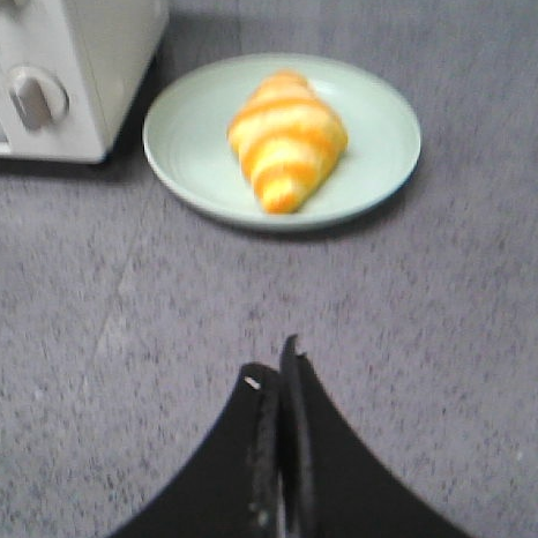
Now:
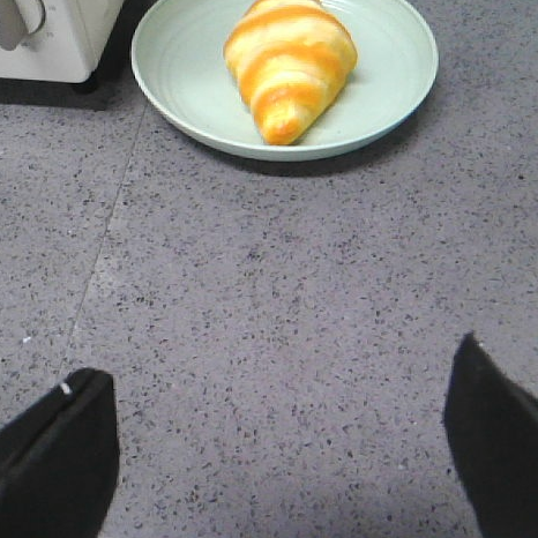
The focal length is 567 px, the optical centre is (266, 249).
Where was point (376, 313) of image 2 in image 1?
[370, 368]
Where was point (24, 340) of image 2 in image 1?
[36, 394]
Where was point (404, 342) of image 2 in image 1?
[396, 396]
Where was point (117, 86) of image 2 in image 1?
[129, 160]
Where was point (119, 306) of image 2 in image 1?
[127, 362]
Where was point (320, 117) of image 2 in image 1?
[314, 190]
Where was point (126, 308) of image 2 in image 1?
[133, 364]
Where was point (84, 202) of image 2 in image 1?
[96, 267]
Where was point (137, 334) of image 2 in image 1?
[144, 388]
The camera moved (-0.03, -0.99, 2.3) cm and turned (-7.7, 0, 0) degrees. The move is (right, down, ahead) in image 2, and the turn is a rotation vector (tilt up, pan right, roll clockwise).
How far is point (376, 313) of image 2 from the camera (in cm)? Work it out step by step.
Match in image 1: (370, 368)
Lens distortion: small
With the camera's turn undone = (370, 368) rotated by (7.7, 0, 0) degrees = (368, 290)
Disparity in y = 290 - 313 = -23 px
Pixels from centre = 290 - 249 = 41 px
Depth = (focal length × move down - pixels from centre × move ahead) / disparity = (567 × (-0.99) - 41 × 2.3) / (-23) = (-561.33 - 94.3) / (-23) = -655.63 / (-23) = 28.5 cm
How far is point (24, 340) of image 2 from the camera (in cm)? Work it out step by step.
Match in image 1: (36, 394)
Lens distortion: small
With the camera's turn undone = (36, 394) rotated by (7.7, 0, 0) degrees = (42, 315)
Disparity in y = 315 - 340 = -25 px
Pixels from centre = 315 - 249 = 66 px
Depth = (focal length × move down - pixels from centre × move ahead) / disparity = (567 × (-0.99) - 66 × 2.3) / (-25) = (-561.33 - 151.8) / (-25) = -713.13 / (-25) = 28.5 cm
